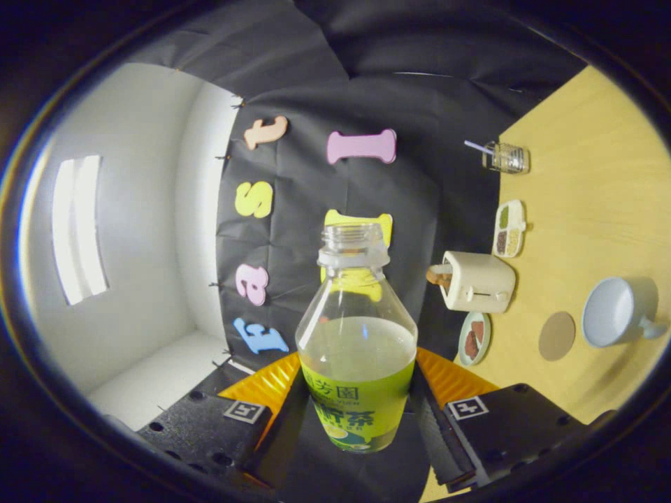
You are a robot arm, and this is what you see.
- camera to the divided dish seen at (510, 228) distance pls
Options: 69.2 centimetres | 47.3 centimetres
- 47.3 centimetres
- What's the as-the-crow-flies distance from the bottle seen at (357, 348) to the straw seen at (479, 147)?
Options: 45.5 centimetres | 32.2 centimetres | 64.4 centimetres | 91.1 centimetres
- 64.4 centimetres
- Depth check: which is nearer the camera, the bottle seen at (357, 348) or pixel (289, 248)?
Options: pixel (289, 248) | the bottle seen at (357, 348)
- the bottle seen at (357, 348)
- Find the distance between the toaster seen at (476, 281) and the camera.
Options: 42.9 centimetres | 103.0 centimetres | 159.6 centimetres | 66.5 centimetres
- 42.9 centimetres
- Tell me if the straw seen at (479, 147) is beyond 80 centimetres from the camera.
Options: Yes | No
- No
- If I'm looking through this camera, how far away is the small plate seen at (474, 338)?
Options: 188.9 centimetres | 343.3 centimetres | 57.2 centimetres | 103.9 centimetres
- 57.2 centimetres
